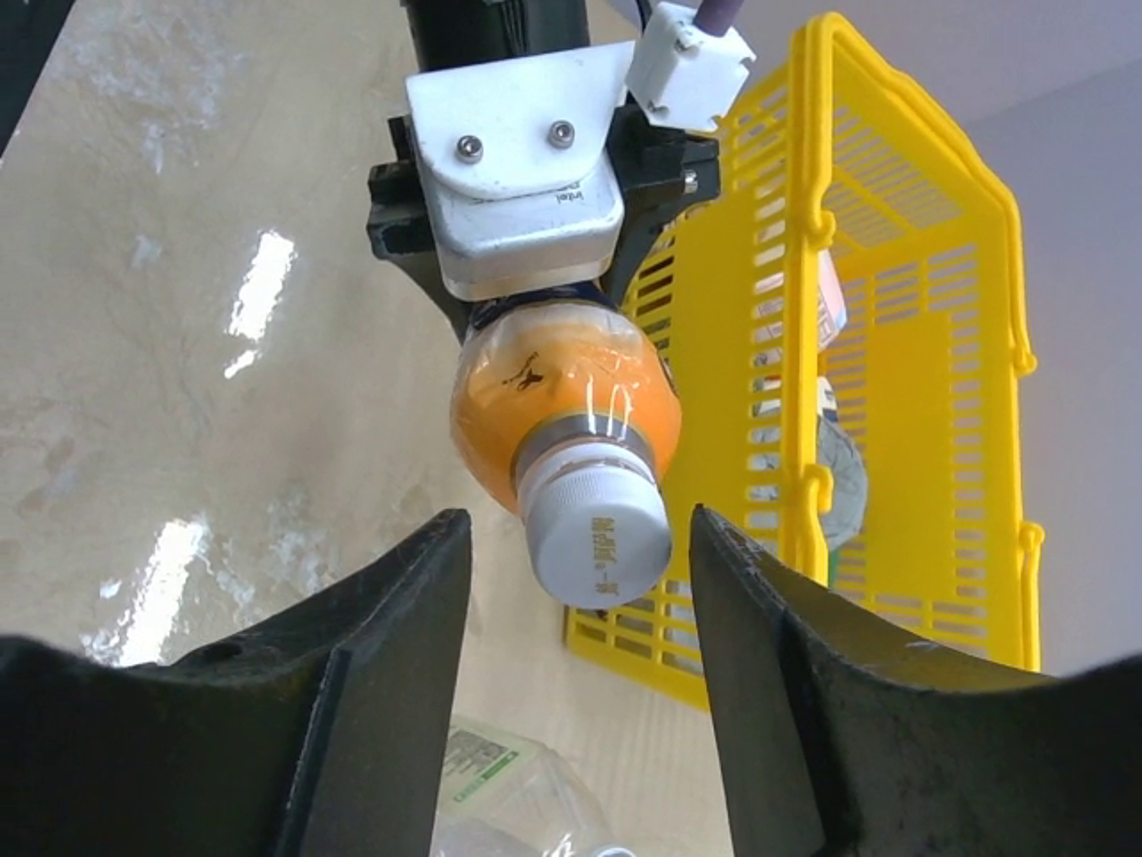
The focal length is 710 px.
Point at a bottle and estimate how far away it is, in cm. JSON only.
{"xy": [564, 400], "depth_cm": 16.6}
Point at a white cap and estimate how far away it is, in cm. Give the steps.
Pixel: (593, 509)
Endpoints: (575, 444), (615, 606)
Size in the image = sqrt((615 - 575)^2 + (606 - 444)^2) = 167 px
Physical size: about 3.7 cm
Distance = focal length * physical size / size in the image = 710 * 3.7 / 167 = 15.7 cm
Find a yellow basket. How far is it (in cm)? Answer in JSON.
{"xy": [846, 161], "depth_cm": 54.5}
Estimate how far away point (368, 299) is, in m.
0.471
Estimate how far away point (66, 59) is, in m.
0.372
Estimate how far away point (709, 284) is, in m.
0.470
